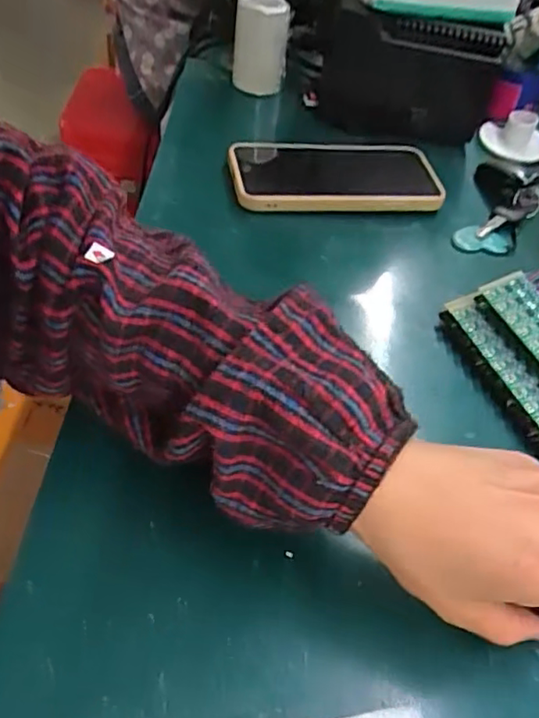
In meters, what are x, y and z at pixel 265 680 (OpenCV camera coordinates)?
(-0.002, 0.136, 0.224)

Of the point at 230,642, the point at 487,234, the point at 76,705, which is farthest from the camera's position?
the point at 487,234

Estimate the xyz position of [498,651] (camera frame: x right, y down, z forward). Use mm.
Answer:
(106, 135, 245)

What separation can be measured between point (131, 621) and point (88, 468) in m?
0.079

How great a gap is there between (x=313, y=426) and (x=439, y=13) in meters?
0.447

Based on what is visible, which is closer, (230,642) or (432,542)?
(432,542)

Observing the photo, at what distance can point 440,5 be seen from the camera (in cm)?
53.4

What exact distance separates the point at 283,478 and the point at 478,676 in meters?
0.129

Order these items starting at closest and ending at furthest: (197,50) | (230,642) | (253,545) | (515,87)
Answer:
1. (230,642)
2. (253,545)
3. (515,87)
4. (197,50)

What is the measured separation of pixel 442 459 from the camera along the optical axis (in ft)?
0.769

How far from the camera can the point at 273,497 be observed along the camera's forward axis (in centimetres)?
23.1

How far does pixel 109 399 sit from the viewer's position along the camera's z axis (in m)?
0.296

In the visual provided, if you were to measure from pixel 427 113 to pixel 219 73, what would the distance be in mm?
207

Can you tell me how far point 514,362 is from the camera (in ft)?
1.240

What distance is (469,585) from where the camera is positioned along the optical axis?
21.0 cm

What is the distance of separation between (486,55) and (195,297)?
427 mm

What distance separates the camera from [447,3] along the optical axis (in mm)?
533

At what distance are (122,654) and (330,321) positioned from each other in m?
0.164

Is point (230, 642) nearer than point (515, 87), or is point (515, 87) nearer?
point (230, 642)

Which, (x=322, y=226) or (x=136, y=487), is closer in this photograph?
(x=136, y=487)

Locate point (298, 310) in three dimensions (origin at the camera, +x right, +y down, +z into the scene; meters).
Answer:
(0.012, -0.016, 0.245)

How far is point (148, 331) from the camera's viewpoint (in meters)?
0.255

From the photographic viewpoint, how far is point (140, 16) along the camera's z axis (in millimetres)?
1085
